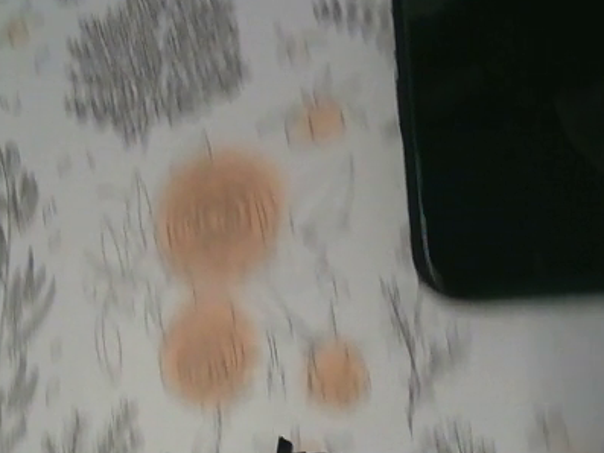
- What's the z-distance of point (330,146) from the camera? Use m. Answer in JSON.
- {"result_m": 0.192}
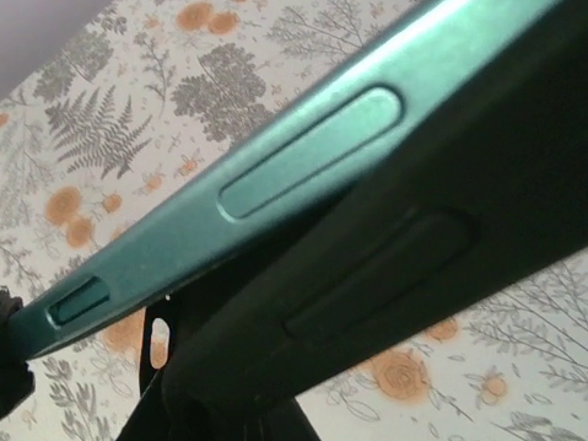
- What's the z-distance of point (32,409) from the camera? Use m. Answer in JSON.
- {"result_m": 0.389}
